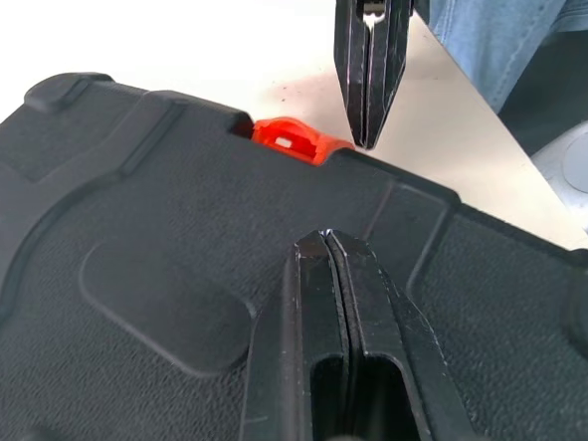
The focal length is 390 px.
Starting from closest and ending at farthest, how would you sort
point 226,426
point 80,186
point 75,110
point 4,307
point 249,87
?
point 226,426 → point 4,307 → point 80,186 → point 75,110 → point 249,87

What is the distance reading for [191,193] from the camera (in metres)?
0.12

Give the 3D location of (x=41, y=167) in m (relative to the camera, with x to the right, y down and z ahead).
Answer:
(-0.093, -0.020, 0.145)

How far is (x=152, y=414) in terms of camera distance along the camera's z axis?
0.295 ft

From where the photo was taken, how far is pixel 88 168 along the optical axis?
0.14 m

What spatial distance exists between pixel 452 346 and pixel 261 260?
0.169 ft

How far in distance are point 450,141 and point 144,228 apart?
14.1cm

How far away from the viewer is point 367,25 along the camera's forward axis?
0.16 m

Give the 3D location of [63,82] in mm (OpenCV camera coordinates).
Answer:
(-99, -59, 168)

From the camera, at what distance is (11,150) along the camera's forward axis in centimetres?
15.4

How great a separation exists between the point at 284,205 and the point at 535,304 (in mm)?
69

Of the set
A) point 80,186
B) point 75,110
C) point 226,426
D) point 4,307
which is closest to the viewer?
point 226,426

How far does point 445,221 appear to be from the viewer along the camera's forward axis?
110 mm

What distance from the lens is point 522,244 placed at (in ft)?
0.34

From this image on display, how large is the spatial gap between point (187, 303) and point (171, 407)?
25 mm

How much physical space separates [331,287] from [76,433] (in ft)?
0.23

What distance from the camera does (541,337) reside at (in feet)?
0.30

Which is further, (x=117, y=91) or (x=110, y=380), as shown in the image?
(x=117, y=91)

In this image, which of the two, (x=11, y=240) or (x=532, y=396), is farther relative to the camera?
(x=11, y=240)

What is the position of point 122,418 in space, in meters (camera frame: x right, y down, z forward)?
(-0.040, 0.046, 0.091)

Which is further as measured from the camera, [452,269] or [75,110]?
[75,110]

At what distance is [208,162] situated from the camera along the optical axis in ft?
0.43

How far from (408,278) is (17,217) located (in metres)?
0.13
